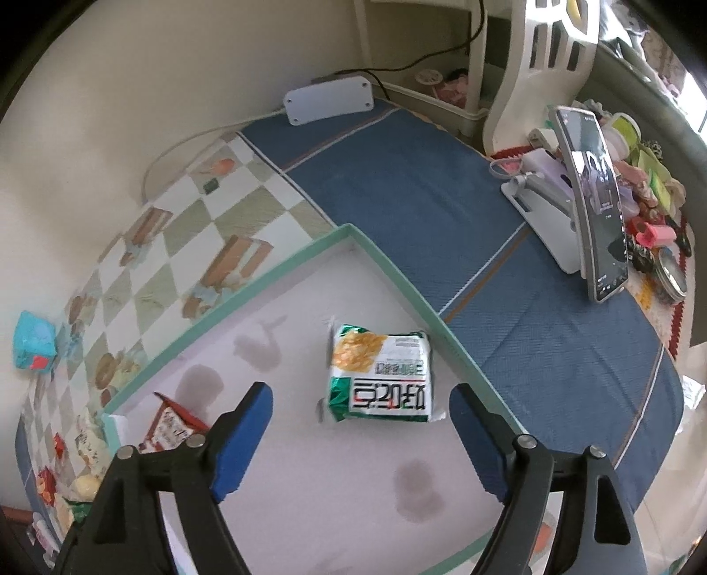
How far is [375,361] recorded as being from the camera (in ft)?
0.50

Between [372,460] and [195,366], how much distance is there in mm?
158

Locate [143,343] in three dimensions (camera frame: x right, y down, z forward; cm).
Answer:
(-22.0, 3.2, 21.3)

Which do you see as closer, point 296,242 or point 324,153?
point 296,242

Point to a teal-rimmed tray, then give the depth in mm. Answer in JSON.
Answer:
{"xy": [283, 266], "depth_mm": 189}

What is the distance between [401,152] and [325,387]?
25.0cm

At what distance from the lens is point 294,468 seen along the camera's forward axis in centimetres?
16.1

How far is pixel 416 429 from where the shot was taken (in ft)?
0.53

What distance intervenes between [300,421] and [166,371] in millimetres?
127

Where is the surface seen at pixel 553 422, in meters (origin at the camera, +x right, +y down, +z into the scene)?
(0.144, 0.082, 0.151)

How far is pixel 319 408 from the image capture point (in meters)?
0.17

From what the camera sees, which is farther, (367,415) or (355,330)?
(355,330)

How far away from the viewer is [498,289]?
19.3 centimetres

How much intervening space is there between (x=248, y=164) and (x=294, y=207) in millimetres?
120

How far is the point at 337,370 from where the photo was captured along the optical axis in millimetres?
153

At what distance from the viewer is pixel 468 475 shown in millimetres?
146

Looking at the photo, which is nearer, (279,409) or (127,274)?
(279,409)

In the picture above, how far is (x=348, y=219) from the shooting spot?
0.759 ft
